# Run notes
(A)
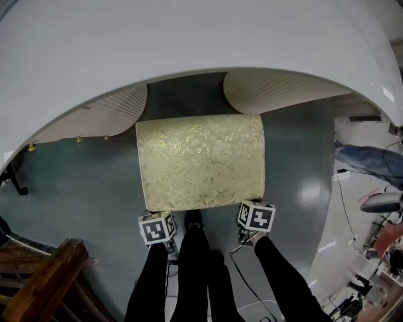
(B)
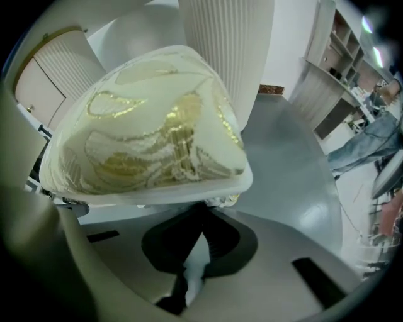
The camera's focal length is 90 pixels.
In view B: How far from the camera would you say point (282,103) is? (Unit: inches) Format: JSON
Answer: {"estimate_in": 26.1}
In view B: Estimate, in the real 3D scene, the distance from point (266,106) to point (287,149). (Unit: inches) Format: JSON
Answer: {"estimate_in": 17.2}
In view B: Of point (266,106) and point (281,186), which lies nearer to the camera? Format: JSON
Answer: {"estimate": "point (281,186)"}
